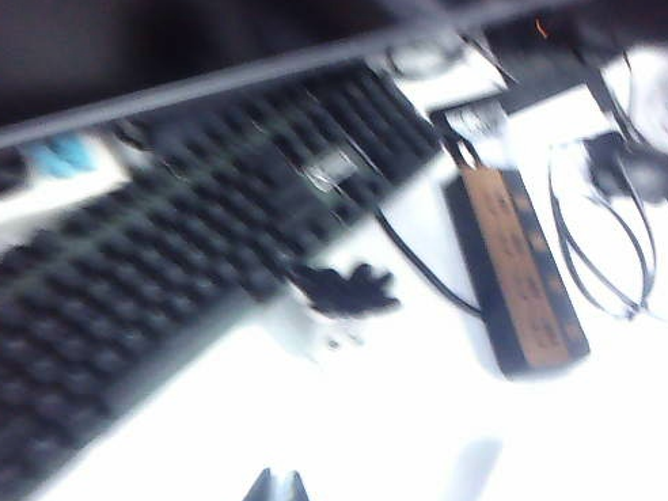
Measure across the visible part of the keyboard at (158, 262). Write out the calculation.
Physical size ≈ 12.2 cm
Opposite edges: (100, 196), (222, 335)
Apparent size = √((222 − 100)² + (335 − 196)²) = 185 px
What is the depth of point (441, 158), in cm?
60.4
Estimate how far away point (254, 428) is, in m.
0.420
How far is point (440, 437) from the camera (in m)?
0.465
